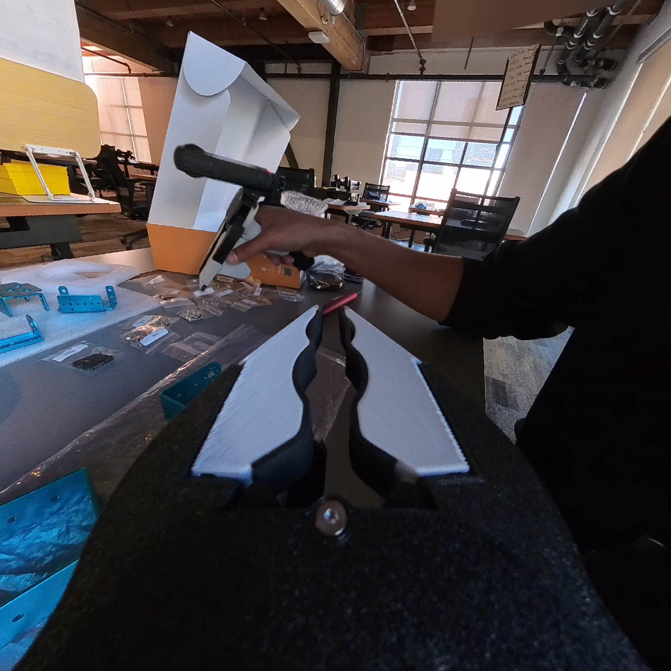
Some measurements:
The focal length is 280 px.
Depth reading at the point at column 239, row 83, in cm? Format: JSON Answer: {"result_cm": 54.2}
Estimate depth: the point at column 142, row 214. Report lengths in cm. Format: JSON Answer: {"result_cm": 311.2}
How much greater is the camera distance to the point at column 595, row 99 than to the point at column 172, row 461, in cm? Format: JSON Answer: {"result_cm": 421.9}
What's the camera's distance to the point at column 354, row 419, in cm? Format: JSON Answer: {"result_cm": 7.5}
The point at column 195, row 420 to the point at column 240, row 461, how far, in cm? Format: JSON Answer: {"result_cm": 1.9}
